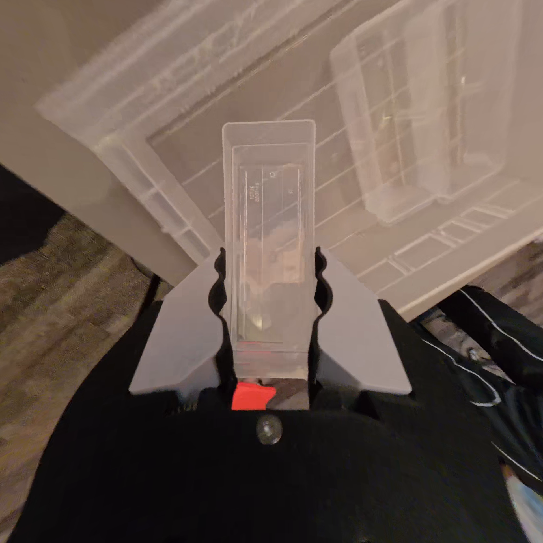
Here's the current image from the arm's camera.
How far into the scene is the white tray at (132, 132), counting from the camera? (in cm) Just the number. 14.5
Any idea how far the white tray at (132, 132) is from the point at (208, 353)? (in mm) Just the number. 153
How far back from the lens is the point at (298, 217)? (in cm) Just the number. 14.9
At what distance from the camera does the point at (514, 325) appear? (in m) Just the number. 0.928
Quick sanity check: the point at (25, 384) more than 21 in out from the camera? Yes.
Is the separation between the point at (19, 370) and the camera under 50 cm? No.
